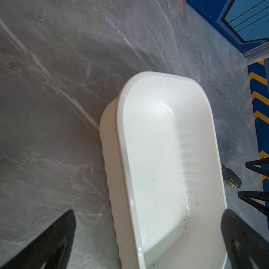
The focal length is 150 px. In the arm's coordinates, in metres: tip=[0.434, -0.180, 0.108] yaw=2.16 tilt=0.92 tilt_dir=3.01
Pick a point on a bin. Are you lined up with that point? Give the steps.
Bin: pixel (123, 131)
Going straight down, the gripper lands at: (92, 195)
Offset right in the picture: about 0.000 m
Offset up in the picture: about 0.058 m
Picture right, in the arm's axes = (cos(yaw), sin(yaw)) = (cos(2.16), sin(2.16)) = (-0.556, 0.831)
Picture up, in the arm's axes = (-sin(yaw), cos(yaw)) = (-0.831, -0.556)
Move = offset right * picture right + offset up * picture up = 0.000 * (-0.556, 0.831) + 0.058 * (-0.831, -0.556) = (-0.048, -0.032) m
Goal = tip + move = (0.434, -0.180) + (-0.048, -0.032) = (0.386, -0.212) m
Distance to move = sqrt((-0.048)^2 + (-0.032)^2) = 0.058 m
Lined up (within 0.02 m)? 0.058 >= 0.02, so no
